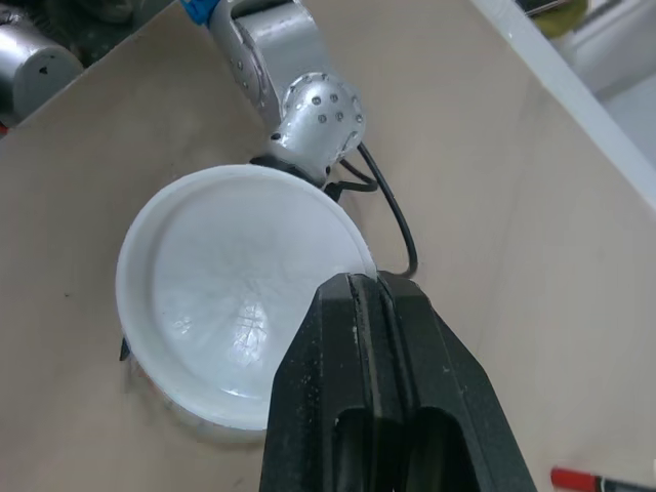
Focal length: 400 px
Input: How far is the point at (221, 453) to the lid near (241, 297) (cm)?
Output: 17.1 cm
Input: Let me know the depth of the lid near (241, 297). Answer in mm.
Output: 108 mm
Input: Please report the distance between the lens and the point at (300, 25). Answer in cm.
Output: 25.9 cm
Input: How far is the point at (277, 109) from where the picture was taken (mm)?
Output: 247 mm
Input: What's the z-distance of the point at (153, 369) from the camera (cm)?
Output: 9.9 cm
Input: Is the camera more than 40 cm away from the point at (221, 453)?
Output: No
